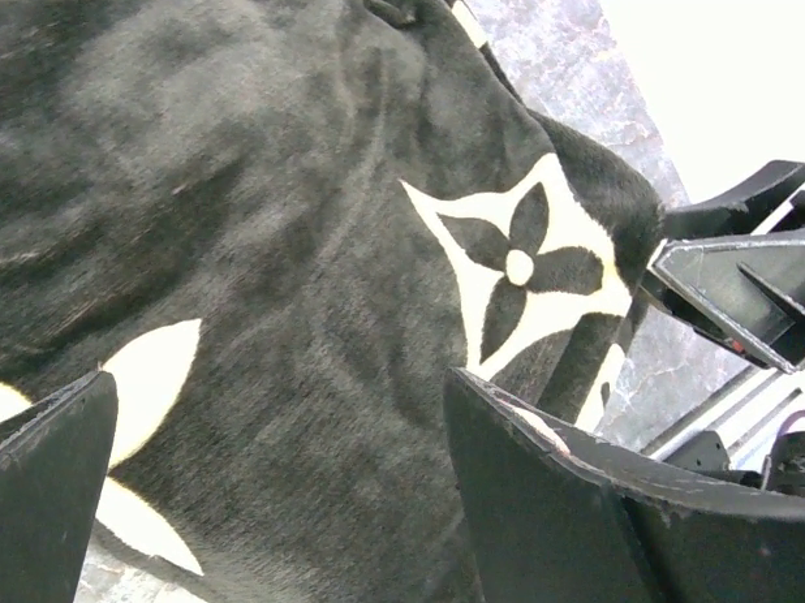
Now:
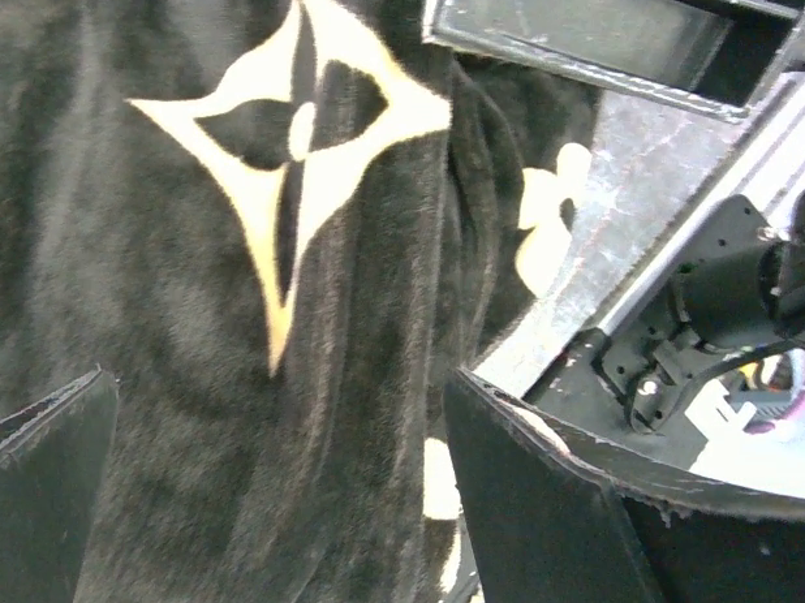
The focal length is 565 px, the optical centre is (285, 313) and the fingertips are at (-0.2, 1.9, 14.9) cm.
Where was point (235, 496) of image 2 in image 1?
[414, 491]
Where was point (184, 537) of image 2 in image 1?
[372, 508]
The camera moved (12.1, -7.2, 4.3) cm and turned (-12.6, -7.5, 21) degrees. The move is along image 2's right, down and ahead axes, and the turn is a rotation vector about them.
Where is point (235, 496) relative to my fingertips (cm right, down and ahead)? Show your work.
Match in image 1: (414, 491)
Lens distortion: small
With the camera's turn undone = (414, 491) rotated by (12.6, 7.5, -21) degrees = (522, 297)
Disparity in x = 522 - 235 = 287 px
Pixels from centre = 522 - 285 = 237 px
Depth = (focal length · move right - pixels from centre · move ahead) / disparity = (565 · 12.1 - 237 · 4.3) / 287 = (6836.5 - 1019.1) / 287 = 5817.4 / 287 = 20.3 cm
Right of the camera = (x - centre x) · depth / focal length = (235 - 285) · 20.3 / 565 = -1.8 cm
Down from the camera = (y - centre y) · depth / focal length = (496 - 313) · 20.3 / 565 = 6.6 cm
From the fingertips = (right, down, depth) - fingertips = (-1.8, 6.6, 20.3) - (-0.2, 1.9, 14.9) = (-1.6, 4.7, 5.4) cm
Between the fingers? no
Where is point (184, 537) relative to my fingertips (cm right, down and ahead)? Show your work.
Match in image 1: (372, 508)
Lens distortion: small
With the camera's turn undone = (372, 508) rotated by (12.6, 7.5, -21) degrees = (485, 327)
Disparity in x = 485 - 184 = 301 px
Pixels from centre = 485 - 285 = 200 px
Depth = (focal length · move right - pixels from centre · move ahead) / disparity = (565 · 12.1 - 200 · 4.3) / 301 = (6836.5 - 860) / 301 = 5976.5 / 301 = 19.9 cm
Right of the camera = (x - centre x) · depth / focal length = (184 - 285) · 19.9 / 565 = -3.6 cm
Down from the camera = (y - centre y) · depth / focal length = (537 - 313) · 19.9 / 565 = 7.9 cm
From the fingertips = (right, down, depth) - fingertips = (-3.6, 7.9, 19.9) - (-0.2, 1.9, 14.9) = (-3.4, 6.0, 5.0) cm
Between the fingers? no
